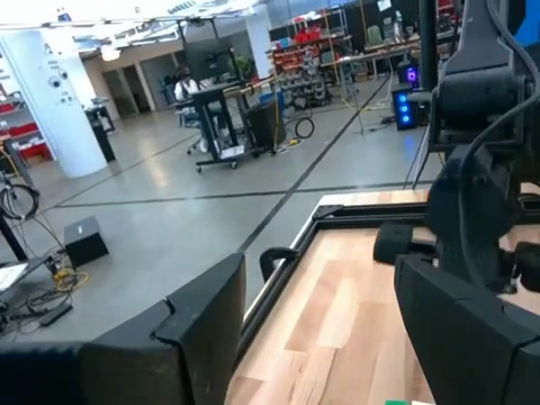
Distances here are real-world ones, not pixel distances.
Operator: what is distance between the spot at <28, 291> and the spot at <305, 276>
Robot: 296cm
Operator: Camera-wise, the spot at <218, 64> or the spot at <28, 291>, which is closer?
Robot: The spot at <28, 291>
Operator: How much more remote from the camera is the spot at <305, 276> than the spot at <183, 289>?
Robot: 57cm
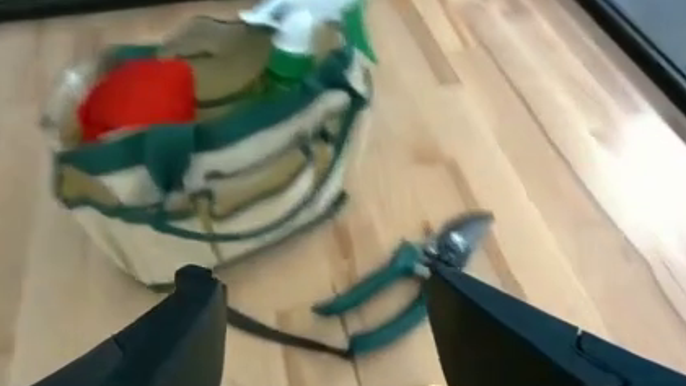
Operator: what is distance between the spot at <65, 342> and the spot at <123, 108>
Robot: 17cm
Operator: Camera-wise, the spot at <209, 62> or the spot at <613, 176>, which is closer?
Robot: The spot at <209, 62>
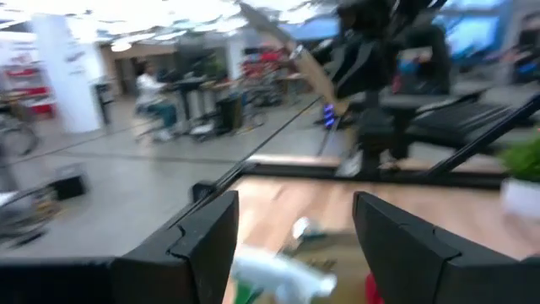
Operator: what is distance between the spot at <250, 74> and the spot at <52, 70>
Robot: 338cm
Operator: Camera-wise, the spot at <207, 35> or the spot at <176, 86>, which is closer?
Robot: The spot at <176, 86>
